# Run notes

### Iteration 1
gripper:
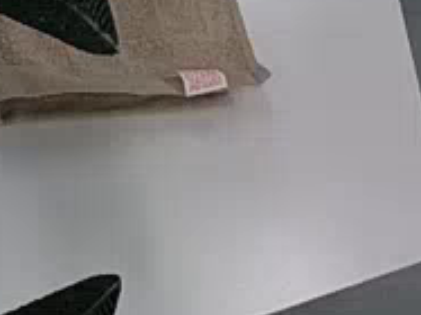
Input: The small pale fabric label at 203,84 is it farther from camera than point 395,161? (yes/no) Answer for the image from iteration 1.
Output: No

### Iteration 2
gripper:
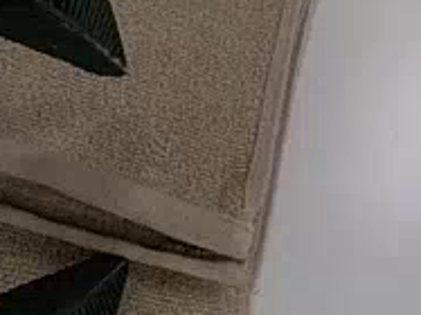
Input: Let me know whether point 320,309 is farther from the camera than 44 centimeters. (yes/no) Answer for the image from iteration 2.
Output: No

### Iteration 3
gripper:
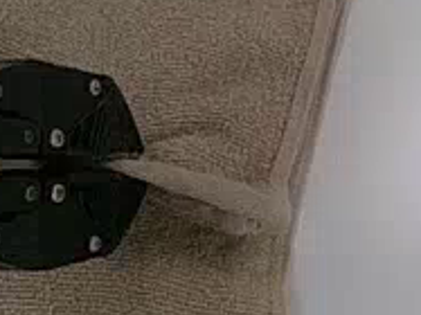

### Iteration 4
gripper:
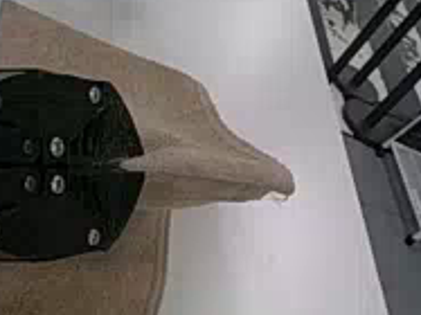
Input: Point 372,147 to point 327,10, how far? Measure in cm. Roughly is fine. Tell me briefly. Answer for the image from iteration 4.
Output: The Euclidean distance from point 372,147 to point 327,10 measures 123 centimeters.
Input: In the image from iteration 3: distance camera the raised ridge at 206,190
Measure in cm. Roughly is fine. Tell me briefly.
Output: The camera is separated from the raised ridge at 206,190 by 20 centimeters.

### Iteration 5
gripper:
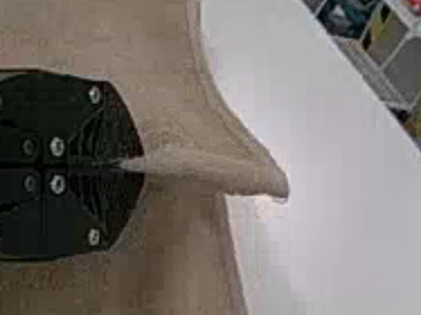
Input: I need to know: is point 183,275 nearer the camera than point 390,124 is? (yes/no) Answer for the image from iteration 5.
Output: Yes
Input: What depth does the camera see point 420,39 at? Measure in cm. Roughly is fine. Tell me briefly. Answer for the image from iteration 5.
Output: Measured from the camera, point 420,39 is 227 centimeters away.
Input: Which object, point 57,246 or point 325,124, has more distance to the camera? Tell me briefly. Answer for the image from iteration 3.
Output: Out of point 57,246 and point 325,124, the one further from the camera is point 325,124.
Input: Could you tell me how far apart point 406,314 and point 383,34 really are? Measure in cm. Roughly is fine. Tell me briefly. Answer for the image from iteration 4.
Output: The actual distance between point 406,314 and point 383,34 is close to 225 centimeters.
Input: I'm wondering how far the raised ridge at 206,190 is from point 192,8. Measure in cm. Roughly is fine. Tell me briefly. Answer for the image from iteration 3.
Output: From point 192,8 to the raised ridge at 206,190 it is 10 centimeters.
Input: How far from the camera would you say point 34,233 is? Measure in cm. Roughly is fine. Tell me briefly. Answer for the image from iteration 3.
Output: The depth of point 34,233 is 15 centimeters.
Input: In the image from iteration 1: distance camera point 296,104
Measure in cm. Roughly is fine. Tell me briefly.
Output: Point 296,104 appears at a camera distance of 35 centimeters.
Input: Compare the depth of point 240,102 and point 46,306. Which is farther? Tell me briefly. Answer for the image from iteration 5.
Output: Of point 240,102 and point 46,306, the one sitting further away is point 240,102.
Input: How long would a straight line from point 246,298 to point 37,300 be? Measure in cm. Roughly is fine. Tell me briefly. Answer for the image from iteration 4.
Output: The direct distance between point 246,298 and point 37,300 works out to 16 centimeters.
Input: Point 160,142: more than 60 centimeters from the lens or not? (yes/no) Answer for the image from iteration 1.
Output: No
